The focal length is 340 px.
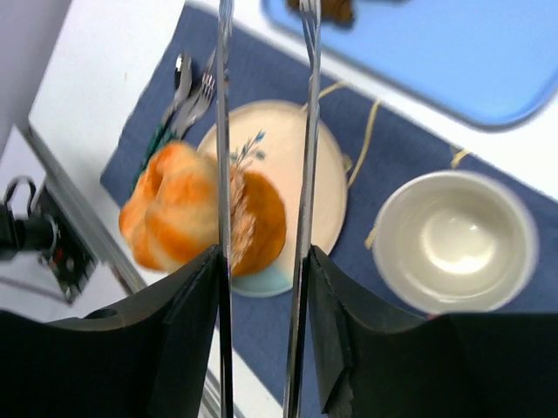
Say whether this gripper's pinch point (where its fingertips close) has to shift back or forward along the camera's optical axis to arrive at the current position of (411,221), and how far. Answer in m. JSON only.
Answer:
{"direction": "forward", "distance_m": 0.076}

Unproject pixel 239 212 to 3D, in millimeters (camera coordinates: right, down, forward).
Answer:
(-35, -1, 297)

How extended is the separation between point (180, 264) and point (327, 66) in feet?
0.796

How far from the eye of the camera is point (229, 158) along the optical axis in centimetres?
38.9

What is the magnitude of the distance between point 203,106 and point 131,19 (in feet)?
0.785

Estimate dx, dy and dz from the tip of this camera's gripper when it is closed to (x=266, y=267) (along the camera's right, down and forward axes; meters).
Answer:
(-0.007, 0.040, 0.214)

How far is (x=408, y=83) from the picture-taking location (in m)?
0.301

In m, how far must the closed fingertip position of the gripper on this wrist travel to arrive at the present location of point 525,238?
0.134

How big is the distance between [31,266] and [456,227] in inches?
28.92

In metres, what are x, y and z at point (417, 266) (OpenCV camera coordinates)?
(0.097, 0.037, 0.239)

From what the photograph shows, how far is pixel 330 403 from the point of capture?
8.2cm

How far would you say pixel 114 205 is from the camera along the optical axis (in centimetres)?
52.4

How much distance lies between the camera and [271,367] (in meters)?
0.358

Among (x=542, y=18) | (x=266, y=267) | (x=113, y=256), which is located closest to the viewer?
(x=542, y=18)

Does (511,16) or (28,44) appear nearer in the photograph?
(511,16)

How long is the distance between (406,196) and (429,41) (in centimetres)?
17.5

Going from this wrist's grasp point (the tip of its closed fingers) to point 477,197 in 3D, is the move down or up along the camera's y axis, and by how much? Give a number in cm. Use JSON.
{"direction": "up", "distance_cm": 2.6}

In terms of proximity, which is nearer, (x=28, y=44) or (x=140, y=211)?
(x=140, y=211)

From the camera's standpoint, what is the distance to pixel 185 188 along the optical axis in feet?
0.864

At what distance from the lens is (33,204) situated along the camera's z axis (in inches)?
25.54

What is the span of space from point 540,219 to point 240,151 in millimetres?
287

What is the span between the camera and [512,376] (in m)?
0.030

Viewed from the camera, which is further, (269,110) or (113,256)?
(113,256)

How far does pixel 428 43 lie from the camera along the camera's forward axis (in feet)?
0.972

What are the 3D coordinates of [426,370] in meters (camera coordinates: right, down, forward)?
(0.016, 0.017, 0.036)

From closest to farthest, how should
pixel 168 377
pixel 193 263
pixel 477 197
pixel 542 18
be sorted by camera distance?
1. pixel 168 377
2. pixel 193 263
3. pixel 477 197
4. pixel 542 18

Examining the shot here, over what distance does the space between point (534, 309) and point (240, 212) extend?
0.779 ft
